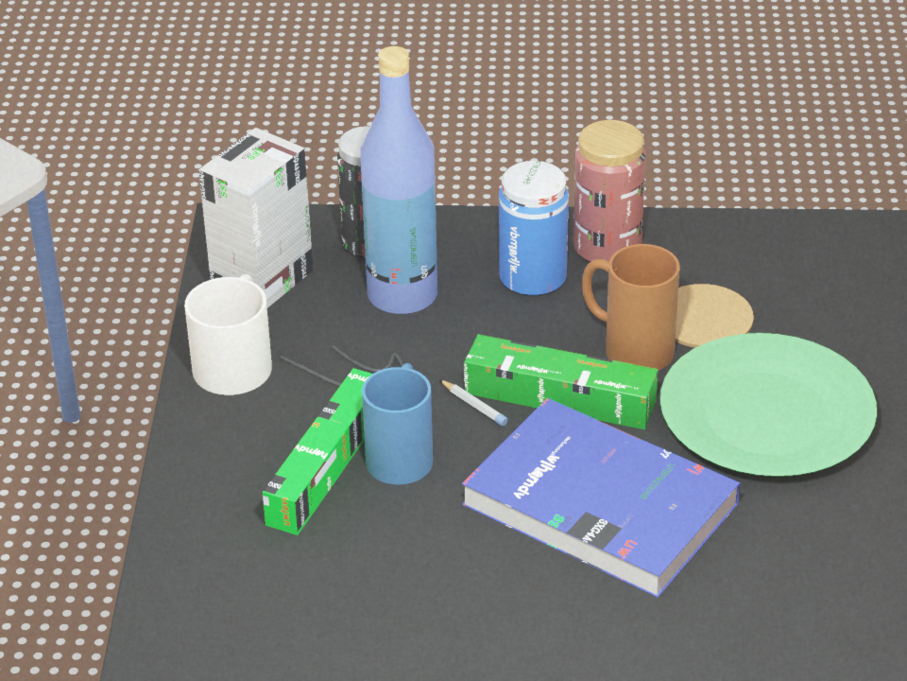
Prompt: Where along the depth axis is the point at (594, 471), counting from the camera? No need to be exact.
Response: approx. 223 cm

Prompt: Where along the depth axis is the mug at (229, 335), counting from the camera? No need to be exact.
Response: approx. 232 cm

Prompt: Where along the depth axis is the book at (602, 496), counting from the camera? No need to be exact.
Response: approx. 220 cm

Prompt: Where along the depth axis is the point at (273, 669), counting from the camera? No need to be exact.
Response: approx. 208 cm

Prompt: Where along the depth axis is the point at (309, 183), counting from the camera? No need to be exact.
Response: approx. 399 cm

